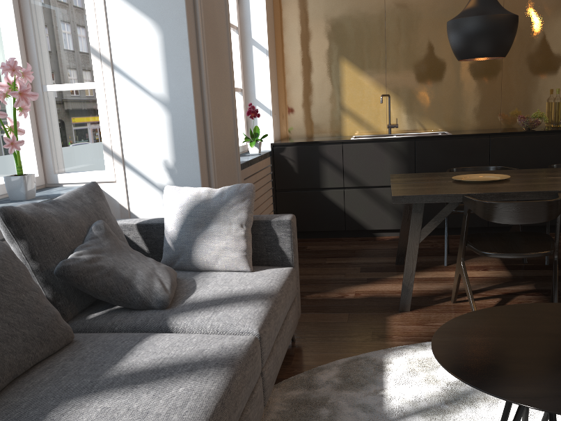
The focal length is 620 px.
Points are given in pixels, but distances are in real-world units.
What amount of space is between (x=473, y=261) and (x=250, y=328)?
279 cm

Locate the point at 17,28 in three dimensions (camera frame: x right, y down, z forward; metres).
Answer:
(-1.44, -0.99, 3.48)

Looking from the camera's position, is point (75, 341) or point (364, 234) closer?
point (75, 341)

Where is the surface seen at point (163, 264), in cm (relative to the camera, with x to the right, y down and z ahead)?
(-53, 24, 278)

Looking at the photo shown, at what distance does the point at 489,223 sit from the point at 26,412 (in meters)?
4.58

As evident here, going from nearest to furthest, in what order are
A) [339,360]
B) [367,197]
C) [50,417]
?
[50,417] → [339,360] → [367,197]

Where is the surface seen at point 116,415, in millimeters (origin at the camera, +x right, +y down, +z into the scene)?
(-426, 531, 1571)

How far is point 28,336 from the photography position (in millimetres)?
1878

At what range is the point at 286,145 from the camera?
5598 mm

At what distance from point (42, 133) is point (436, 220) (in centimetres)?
232

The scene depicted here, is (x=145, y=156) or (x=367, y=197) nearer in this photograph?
(x=145, y=156)

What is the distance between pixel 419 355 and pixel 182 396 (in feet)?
5.01

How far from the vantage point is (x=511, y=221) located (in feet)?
10.2

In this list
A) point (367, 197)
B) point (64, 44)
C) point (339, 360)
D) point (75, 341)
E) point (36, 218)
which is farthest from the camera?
point (64, 44)

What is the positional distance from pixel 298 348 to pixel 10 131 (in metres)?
1.81

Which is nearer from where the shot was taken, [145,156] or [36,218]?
[36,218]

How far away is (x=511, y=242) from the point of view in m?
3.37

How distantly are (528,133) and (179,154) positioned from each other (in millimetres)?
3199

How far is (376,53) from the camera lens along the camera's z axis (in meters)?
6.00

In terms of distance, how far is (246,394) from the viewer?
1.91 m

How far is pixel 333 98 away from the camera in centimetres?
614

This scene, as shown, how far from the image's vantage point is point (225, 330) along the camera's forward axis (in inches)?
88.2

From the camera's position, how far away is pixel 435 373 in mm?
2667
